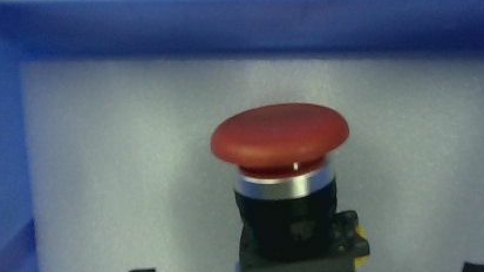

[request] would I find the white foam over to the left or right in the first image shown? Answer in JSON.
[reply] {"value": "right"}
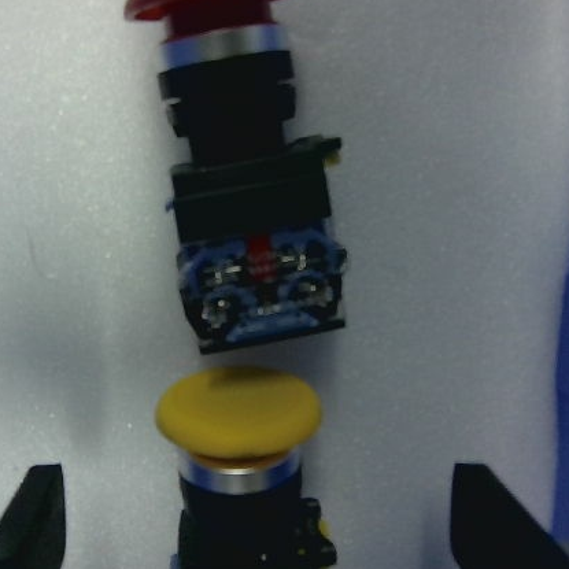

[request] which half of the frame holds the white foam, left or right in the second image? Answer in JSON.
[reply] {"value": "right"}
